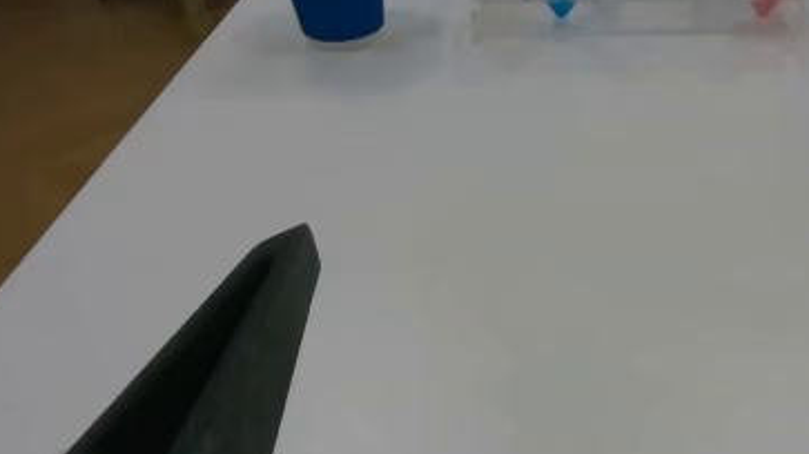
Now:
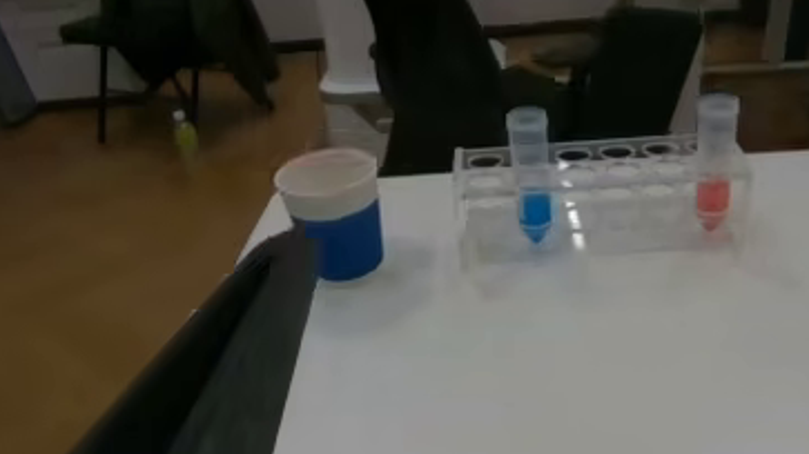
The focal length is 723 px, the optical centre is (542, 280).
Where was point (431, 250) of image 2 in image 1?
[439, 21]
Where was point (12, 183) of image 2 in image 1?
[9, 33]
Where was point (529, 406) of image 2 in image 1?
[544, 165]
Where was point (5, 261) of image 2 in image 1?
[1, 109]
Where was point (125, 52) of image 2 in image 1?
out of view
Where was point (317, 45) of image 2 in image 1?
out of view
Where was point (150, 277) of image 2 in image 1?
hidden
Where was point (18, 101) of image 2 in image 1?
out of view
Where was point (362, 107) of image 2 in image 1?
out of view
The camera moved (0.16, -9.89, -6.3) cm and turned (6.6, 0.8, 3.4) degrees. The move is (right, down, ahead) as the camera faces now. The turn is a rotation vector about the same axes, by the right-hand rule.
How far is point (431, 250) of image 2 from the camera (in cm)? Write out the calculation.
Match in image 1: (439, 21)
Lens distortion: small
Without the rotation = (439, 21) rotated by (-6.6, -0.8, -3.4) degrees = (420, 118)
Shift in y = 118 - 250 = -132 px
Pixels from centre = 118 - 280 = -162 px
Depth = (focal length * move down - pixels from centre * move ahead) / shift = (723 * (-9.89) - (-162) * (-6.3)) / (-132) = (-7150.47 - 1020.6) / (-132) = -8171.07 / (-132) = 61.9 cm
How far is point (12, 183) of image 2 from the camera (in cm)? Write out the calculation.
Match in image 1: (9, 33)
Lens distortion: too large to triangulate
Depth by eye ≈ 237.9 cm
